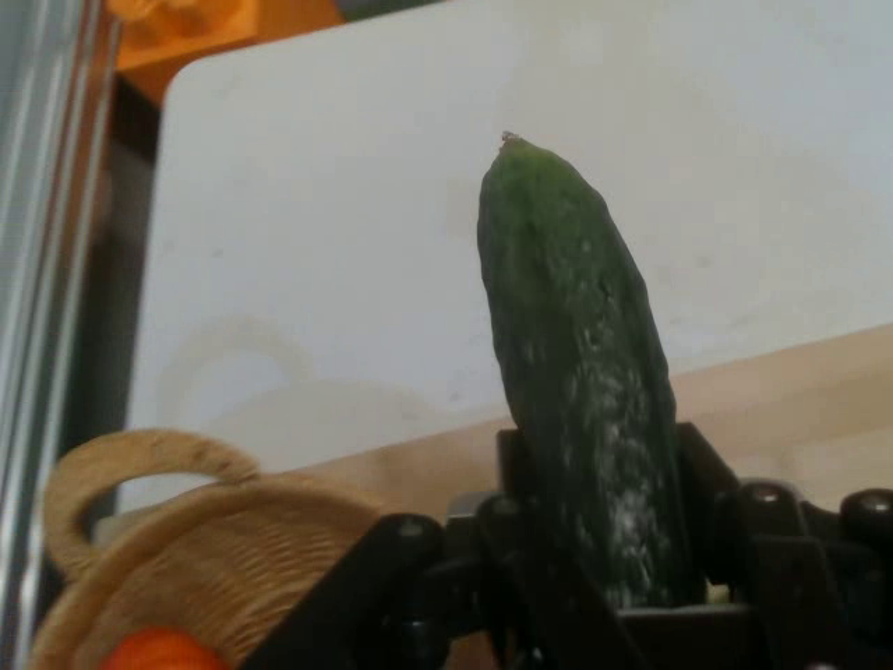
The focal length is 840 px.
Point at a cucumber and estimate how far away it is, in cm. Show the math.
Position in the image: (581, 356)
Endpoints: (505, 391), (662, 353)
Size in pixels = √((662 - 505)² + (391 - 353)²) = 162 px
Actual size ≈ 3.1 cm
Depth = focal length · actual size / size in pixels = 840 · 3.1 / 162 = 16.1 cm
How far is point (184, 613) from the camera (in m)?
0.426
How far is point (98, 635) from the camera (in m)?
0.417
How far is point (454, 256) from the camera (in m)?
0.496
